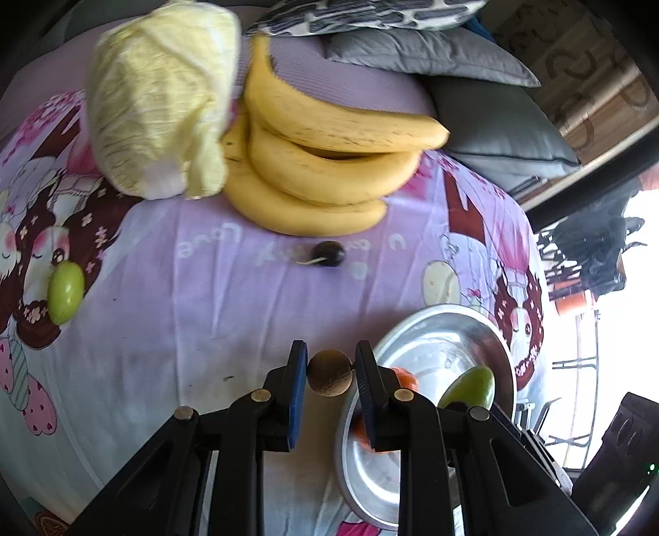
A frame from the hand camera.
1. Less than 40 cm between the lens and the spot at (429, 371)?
Yes.
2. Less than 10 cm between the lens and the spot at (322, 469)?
No.
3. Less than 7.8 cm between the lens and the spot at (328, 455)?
No.
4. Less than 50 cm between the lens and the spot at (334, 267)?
Yes.
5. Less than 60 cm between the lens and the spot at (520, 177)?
Yes.
